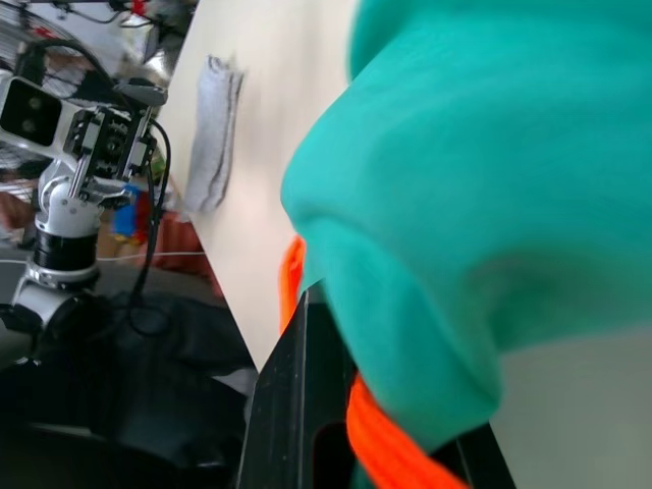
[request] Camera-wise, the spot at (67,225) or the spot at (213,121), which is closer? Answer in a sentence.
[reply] The spot at (67,225) is in front.
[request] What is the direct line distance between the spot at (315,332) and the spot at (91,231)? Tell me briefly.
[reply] Looks like 45.3 cm.
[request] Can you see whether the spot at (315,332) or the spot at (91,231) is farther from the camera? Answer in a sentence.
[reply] The spot at (91,231) is further.
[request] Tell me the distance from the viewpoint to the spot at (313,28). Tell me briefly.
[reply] Roughly 34.6 cm.
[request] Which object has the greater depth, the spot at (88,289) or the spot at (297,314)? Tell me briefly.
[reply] The spot at (88,289), I'd say.
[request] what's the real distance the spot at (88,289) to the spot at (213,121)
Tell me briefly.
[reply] About 24.7 cm, straight-line.
